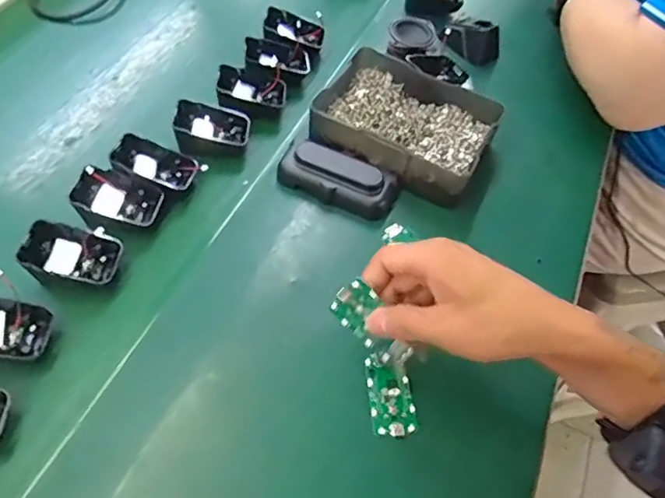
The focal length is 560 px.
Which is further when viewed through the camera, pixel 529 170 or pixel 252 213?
pixel 529 170

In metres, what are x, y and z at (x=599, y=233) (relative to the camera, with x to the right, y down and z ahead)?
(0.350, -0.020, 0.731)

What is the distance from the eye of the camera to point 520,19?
780mm

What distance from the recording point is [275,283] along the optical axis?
0.455m

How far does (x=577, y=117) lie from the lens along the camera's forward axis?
745 mm

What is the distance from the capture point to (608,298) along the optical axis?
798 millimetres

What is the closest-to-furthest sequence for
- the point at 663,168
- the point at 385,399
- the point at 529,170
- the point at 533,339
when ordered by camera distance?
the point at 533,339 < the point at 385,399 < the point at 529,170 < the point at 663,168

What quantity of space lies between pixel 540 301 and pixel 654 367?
0.074 meters

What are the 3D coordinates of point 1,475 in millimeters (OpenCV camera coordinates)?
(-216, 149, 364)

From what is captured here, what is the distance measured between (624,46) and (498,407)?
0.357m

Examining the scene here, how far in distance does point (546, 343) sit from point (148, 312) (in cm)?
29.7

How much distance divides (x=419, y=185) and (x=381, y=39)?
22.7 cm

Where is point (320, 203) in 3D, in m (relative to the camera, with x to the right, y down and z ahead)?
(-0.011, -0.041, 0.501)

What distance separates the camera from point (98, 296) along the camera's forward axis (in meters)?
0.437

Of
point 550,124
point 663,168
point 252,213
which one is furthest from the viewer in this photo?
point 550,124

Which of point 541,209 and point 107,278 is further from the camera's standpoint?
point 541,209

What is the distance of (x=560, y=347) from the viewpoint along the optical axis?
32.8cm

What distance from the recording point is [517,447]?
397 mm

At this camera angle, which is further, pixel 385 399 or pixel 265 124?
pixel 265 124

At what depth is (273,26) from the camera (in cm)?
62.5

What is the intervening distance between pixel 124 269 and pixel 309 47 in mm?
330

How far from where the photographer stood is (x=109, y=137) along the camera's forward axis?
0.513 metres

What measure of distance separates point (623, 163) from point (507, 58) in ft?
0.724
